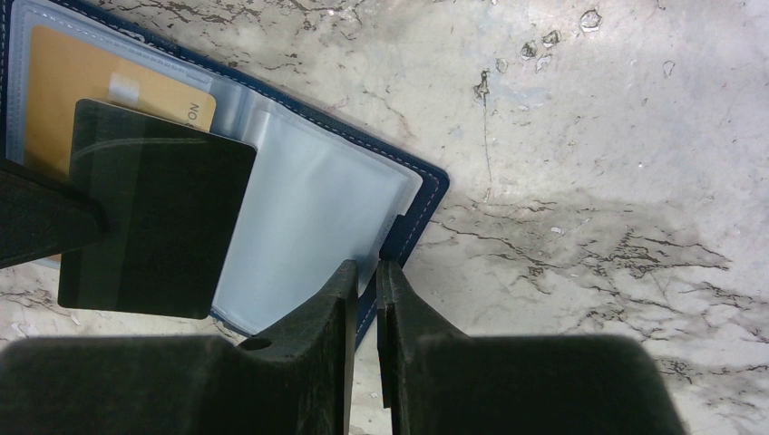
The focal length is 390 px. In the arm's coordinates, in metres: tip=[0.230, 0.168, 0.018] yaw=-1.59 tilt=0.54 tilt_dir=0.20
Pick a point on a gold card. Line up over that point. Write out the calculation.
Gold card: at (78, 72)
Spot straight below the gripper: (372, 260)
Offset right in the picture ≈ -0.093 m
Offset up in the picture ≈ 0.070 m
Picture right, in the arm's axes = (cos(yaw), sin(yaw)) = (cos(-1.59), sin(-1.59)) = (-0.019, -1.000)
Picture up, in the arm's axes = (-sin(yaw), cos(yaw)) = (1.000, -0.019)
Move = offset right × picture right + offset up × picture up = -0.093 × (-0.019, -1.000) + 0.070 × (1.000, -0.019) = (0.072, 0.092) m
Target = tip + move = (0.230, 0.168) + (0.072, 0.092) = (0.302, 0.260) m
Distance to move = √(0.072² + 0.092²) = 0.117 m
Already lined up (within 0.02 m)? 0.117 ≥ 0.02, so no
